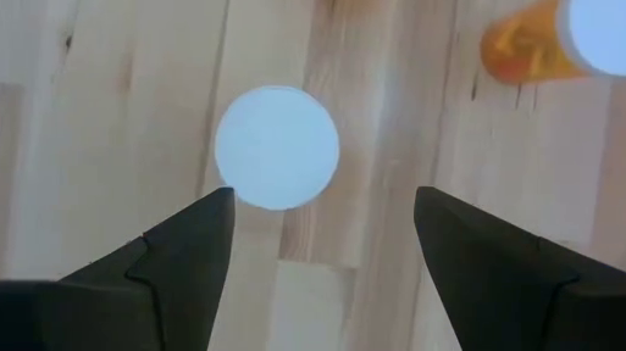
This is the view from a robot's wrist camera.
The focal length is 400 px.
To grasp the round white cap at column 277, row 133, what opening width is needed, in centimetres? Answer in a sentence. To fit around the round white cap at column 277, row 133, the fingers should spread 4.4 cm.
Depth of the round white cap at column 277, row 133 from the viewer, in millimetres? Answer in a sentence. The round white cap at column 277, row 133 has a depth from the camera of 143 mm.
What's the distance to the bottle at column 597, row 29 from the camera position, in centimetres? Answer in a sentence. In camera coordinates, the bottle at column 597, row 29 has a depth of 15.1 cm.
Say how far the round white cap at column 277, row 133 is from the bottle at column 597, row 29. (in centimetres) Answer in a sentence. The straight-line distance between the round white cap at column 277, row 133 and the bottle at column 597, row 29 is 12.9 cm.
